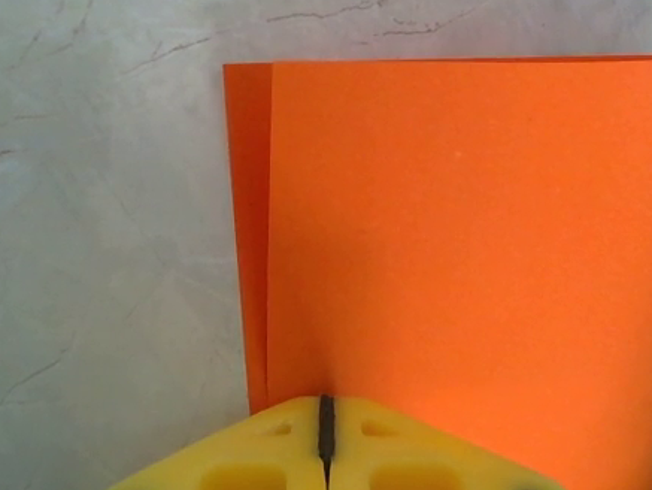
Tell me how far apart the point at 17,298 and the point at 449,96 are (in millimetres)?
67

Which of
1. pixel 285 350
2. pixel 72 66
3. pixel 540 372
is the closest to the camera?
pixel 72 66

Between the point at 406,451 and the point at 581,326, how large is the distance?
0.063m

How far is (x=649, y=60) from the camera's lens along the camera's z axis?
0.108 meters

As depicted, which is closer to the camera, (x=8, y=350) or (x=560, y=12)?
(x=8, y=350)

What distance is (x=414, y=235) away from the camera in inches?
3.70

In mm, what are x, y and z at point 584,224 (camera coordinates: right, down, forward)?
(49, -4, 112)

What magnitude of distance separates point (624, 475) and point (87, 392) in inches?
4.82

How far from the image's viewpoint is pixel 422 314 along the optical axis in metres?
0.099

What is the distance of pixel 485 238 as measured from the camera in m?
0.101

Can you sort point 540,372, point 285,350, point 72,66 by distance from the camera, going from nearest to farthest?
point 72,66, point 285,350, point 540,372

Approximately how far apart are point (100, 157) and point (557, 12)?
0.083 m

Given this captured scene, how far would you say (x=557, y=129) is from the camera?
0.334ft

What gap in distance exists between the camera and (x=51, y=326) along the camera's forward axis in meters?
0.072

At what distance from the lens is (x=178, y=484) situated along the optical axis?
0.067 metres

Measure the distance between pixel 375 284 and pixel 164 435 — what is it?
3.8 centimetres

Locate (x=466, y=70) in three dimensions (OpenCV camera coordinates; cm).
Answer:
(2.2, -2.8, 9.1)

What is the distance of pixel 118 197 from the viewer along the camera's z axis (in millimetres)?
73

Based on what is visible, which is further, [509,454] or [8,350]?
[509,454]

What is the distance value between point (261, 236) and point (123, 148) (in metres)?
0.023

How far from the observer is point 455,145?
0.306 ft

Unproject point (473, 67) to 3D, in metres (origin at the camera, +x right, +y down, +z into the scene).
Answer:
(0.024, -0.028, 0.092)

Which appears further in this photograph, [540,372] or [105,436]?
[540,372]
